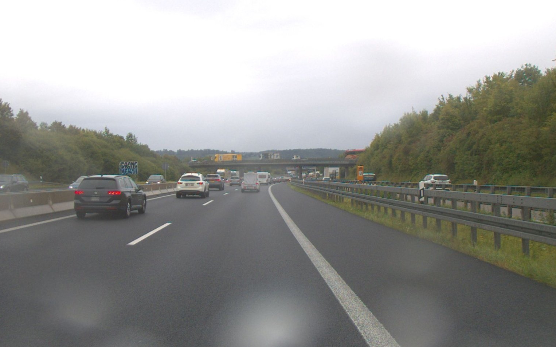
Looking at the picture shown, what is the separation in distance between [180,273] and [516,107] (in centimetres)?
5308

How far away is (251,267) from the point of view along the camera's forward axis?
9.93 m

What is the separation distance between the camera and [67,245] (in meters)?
12.8

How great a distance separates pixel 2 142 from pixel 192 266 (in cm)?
7465

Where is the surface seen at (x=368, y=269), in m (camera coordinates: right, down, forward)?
(1.49, 1.52, 9.73)

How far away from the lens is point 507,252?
11622 mm

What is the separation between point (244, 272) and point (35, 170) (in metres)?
72.6

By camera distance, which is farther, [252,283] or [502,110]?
[502,110]

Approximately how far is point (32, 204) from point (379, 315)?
16581 millimetres

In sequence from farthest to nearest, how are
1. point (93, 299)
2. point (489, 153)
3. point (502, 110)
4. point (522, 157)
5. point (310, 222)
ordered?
point (502, 110), point (489, 153), point (522, 157), point (310, 222), point (93, 299)

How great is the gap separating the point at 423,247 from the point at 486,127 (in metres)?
50.5

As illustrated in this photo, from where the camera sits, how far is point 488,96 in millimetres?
64518

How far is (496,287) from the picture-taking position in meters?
8.44

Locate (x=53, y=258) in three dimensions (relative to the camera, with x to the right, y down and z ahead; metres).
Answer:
(-4.08, 1.48, 10.60)

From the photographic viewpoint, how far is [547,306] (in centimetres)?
719

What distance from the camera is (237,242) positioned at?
44.3 feet

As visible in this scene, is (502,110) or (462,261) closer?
(462,261)

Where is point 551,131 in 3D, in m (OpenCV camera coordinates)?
(20.41, -3.02, 44.46)

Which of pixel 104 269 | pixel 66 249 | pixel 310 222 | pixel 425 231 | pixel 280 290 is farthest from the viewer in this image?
pixel 310 222

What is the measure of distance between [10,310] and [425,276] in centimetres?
593

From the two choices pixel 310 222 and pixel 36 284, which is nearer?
pixel 36 284

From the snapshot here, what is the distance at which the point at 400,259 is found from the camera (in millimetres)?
11351

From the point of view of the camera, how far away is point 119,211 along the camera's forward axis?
19425 mm
